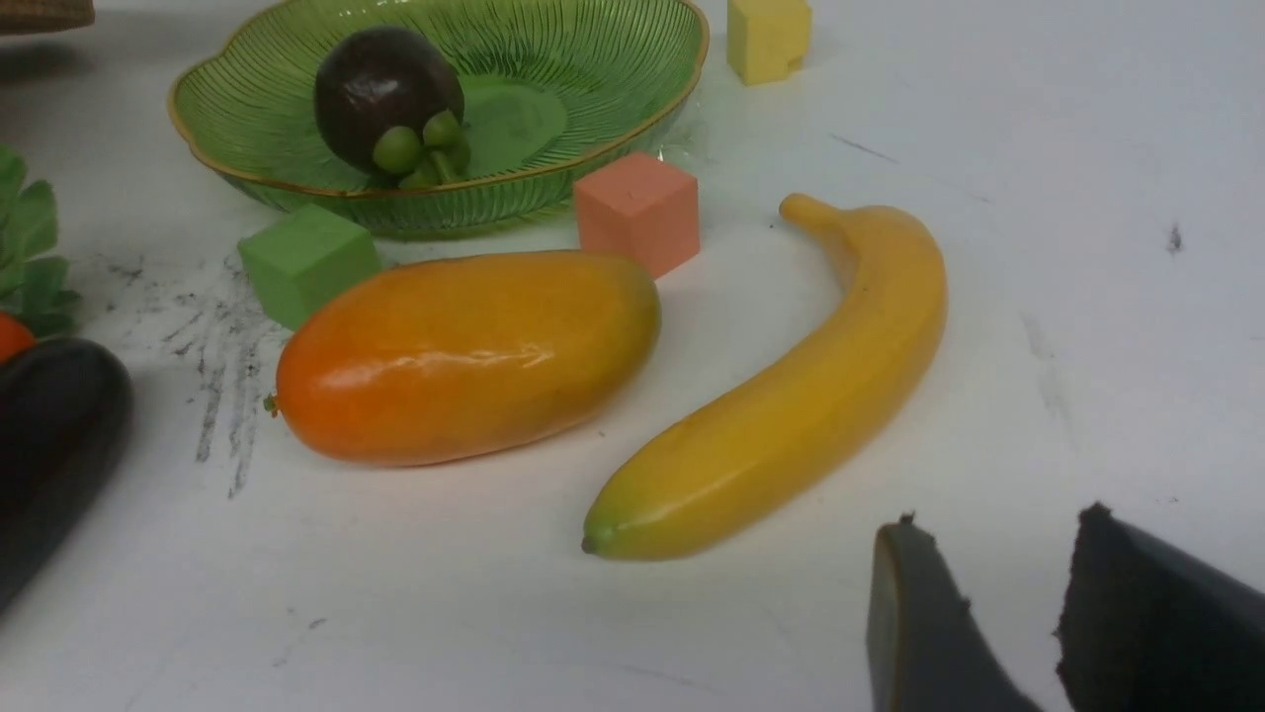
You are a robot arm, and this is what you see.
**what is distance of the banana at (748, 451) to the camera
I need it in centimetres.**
About 25.0 centimetres.

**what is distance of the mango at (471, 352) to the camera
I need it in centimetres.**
About 25.9 centimetres.

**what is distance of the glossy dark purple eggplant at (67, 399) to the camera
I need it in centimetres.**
About 27.5 centimetres.

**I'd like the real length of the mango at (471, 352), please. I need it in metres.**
About 0.117 metres.

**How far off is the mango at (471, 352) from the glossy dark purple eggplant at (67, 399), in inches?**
About 5.0 inches.

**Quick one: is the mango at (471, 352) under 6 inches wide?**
Yes.

